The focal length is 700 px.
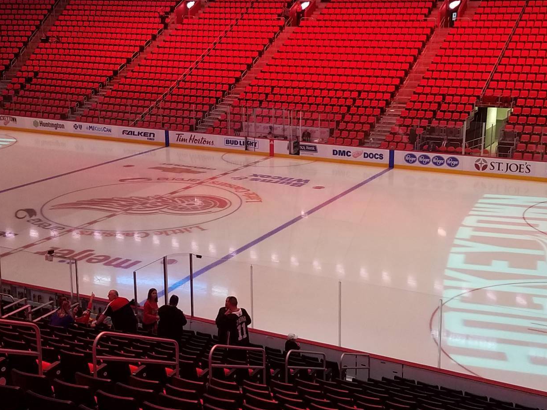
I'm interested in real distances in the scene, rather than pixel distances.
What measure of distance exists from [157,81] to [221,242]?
705 inches

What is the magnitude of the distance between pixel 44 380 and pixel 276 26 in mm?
29983

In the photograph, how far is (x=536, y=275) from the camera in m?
14.1

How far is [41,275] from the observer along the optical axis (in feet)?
43.0

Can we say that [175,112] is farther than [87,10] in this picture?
No

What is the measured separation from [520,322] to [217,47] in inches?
970

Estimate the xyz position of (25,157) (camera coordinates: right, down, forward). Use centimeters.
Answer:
(-935, -179, 2645)

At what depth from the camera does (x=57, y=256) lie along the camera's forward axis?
1504cm

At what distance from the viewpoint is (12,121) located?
108ft

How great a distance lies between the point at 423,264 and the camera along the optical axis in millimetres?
14833

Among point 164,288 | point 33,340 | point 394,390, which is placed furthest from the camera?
point 164,288

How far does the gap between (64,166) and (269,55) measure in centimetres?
1163

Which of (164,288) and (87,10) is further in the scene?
(87,10)

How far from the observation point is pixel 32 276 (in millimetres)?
12923

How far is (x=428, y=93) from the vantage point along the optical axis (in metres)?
26.5

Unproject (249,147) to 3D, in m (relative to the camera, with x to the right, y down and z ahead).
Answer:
(-0.94, -2.27, 27.50)

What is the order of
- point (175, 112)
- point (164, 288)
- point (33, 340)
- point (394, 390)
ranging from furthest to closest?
1. point (175, 112)
2. point (164, 288)
3. point (394, 390)
4. point (33, 340)

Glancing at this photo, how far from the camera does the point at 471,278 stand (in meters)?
14.0

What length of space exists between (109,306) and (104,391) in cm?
401

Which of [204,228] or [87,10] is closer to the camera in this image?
[204,228]

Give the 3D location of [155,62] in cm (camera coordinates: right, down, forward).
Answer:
(-571, -691, 3386)

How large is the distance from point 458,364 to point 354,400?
3078 millimetres

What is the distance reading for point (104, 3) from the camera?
39.1 metres
